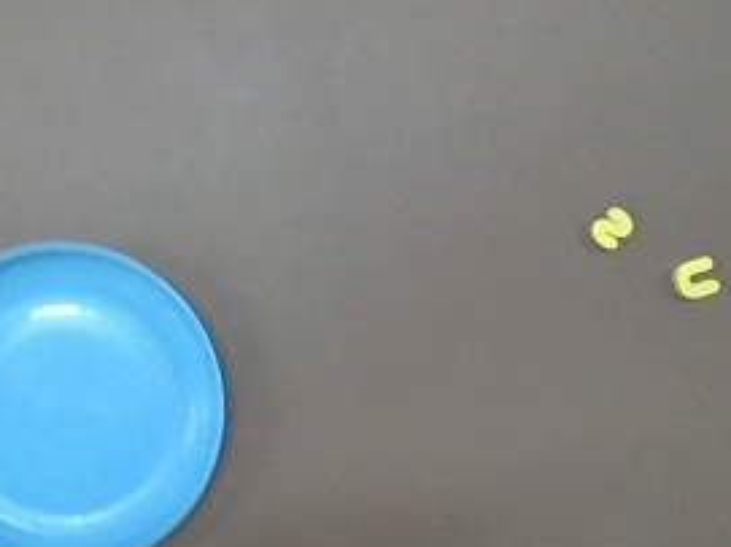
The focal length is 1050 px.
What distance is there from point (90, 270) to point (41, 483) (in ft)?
0.442

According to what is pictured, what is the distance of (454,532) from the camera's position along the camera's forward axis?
2.183ft

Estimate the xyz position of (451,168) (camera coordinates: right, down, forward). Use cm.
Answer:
(5.1, -6.6, 66.3)

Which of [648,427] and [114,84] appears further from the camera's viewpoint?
[648,427]

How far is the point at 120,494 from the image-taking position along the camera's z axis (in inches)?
24.81

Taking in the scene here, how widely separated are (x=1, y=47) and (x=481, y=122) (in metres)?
0.304

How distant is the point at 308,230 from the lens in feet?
2.139

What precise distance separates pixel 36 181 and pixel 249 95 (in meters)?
0.144

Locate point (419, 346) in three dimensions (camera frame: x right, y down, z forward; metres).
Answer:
(0.031, 0.045, 0.662)

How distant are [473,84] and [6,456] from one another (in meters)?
0.370

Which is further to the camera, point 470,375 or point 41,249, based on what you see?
point 470,375

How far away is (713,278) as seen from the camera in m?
0.684

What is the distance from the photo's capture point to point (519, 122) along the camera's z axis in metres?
0.669

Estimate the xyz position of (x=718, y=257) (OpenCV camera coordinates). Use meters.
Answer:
(0.214, -0.011, 0.686)

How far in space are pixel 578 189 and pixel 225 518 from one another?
29.9 centimetres

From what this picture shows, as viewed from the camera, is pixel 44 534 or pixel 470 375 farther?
pixel 470 375

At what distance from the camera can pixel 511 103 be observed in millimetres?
668

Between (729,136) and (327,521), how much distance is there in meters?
0.345

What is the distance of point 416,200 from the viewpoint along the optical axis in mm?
661

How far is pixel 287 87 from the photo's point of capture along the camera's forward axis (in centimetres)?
65.0

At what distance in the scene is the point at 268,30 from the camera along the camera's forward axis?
25.50 inches
